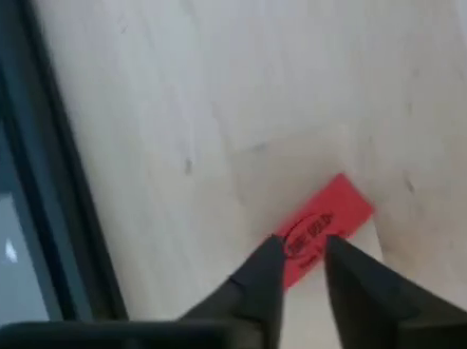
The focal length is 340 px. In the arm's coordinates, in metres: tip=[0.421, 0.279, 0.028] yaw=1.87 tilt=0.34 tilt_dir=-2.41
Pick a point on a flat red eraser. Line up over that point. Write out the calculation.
Flat red eraser: at (319, 228)
Going straight down, the gripper lands at: (308, 243)
Gap right in the picture ≈ 0.004 m
Gap up in the picture ≈ 0.006 m
Picture right, in the arm's axes = (cos(yaw), sin(yaw)) = (cos(1.87), sin(1.87)) = (-0.295, 0.956)
Picture up, in the arm's axes = (-sin(yaw), cos(yaw)) = (-0.956, -0.295)
Move = gap right × picture right + gap up × picture up = 0.004 × (-0.295, 0.956) + 0.006 × (-0.956, -0.295) = (-0.007, 0.002) m
Target = tip + move = (0.421, 0.279) + (-0.007, 0.002) = (0.414, 0.281) m
Distance to move = √((-0.007)² + 0.002²) = 0.007 m
Lined up before the move (within 0.02 m)? 0.007 < 0.02, so yes
